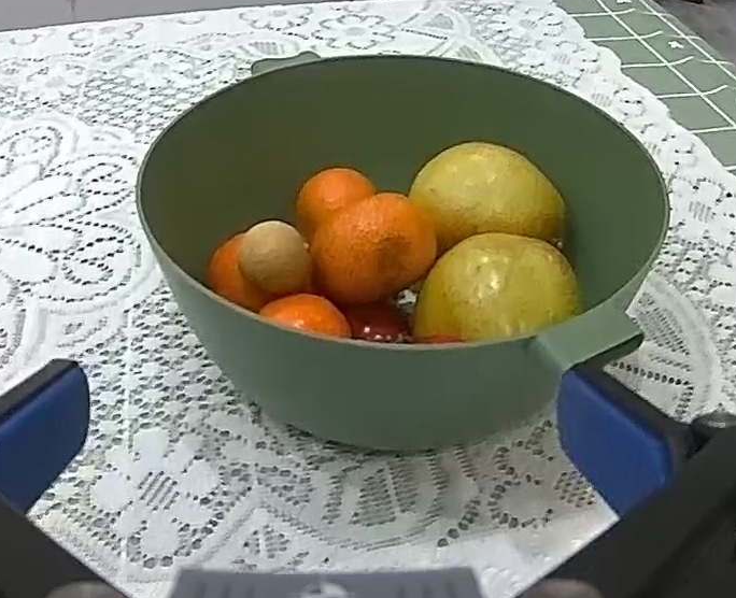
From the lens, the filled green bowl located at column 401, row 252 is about 29 cm away.
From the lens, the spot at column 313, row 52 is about 56 cm away.
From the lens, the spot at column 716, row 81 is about 54 cm away.
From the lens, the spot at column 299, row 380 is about 25 cm away.
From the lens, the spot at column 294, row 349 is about 23 cm away.
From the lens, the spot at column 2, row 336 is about 34 cm away.
